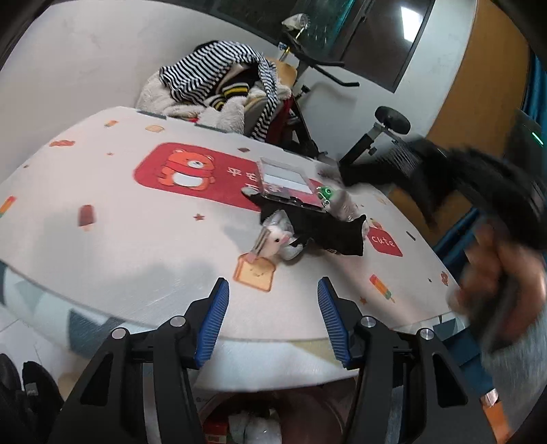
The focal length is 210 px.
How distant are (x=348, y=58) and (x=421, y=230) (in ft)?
4.290

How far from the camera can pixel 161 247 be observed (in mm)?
184

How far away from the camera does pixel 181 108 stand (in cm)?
68.1

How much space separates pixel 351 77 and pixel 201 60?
0.950 m

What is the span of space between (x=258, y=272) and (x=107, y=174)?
251mm

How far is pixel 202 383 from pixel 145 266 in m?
0.110

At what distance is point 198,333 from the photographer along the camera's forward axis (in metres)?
0.065

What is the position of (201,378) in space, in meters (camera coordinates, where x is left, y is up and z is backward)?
(0.052, -0.111, -0.119)

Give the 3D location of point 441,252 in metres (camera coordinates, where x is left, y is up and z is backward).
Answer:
(-0.646, -0.097, -0.609)

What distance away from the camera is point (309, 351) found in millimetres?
163

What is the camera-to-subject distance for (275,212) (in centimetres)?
25.6

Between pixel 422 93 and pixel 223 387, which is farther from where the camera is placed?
pixel 422 93

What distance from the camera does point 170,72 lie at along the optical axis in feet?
2.084

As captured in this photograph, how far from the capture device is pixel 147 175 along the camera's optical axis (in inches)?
10.13

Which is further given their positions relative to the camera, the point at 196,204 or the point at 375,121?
the point at 375,121

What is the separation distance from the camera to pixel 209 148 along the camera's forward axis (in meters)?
0.400

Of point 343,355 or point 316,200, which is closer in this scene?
point 343,355
